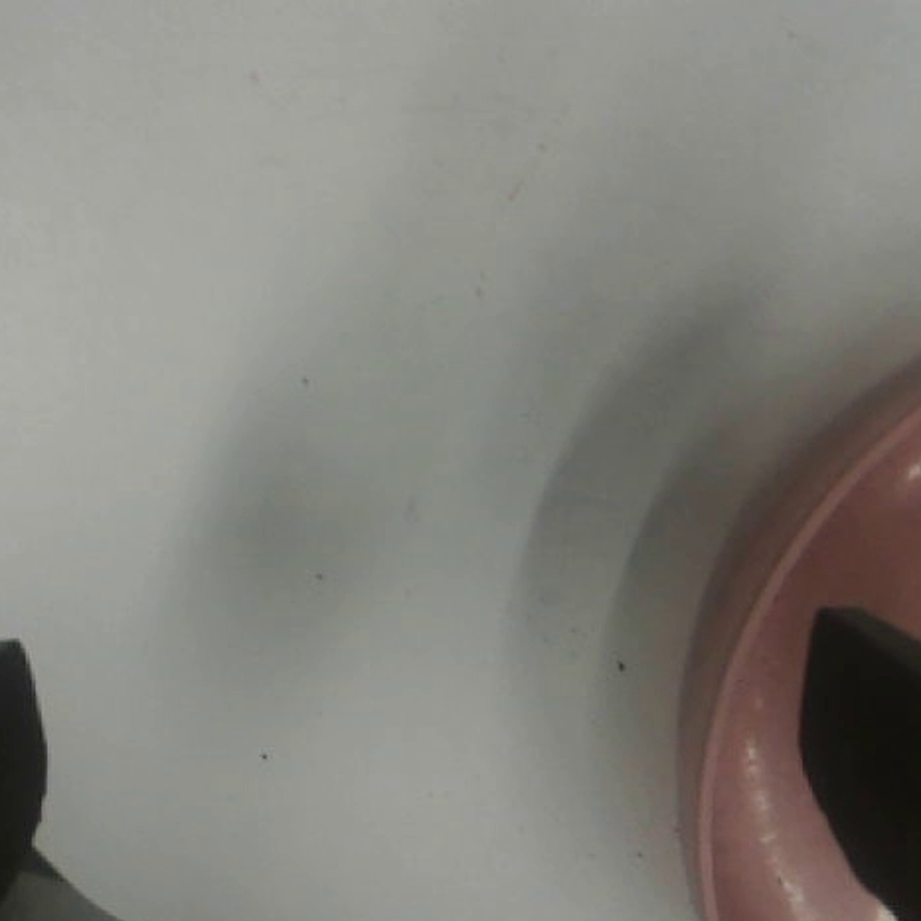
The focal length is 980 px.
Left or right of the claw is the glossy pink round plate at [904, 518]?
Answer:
right
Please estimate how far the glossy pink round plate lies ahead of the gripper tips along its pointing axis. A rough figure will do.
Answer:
4 in
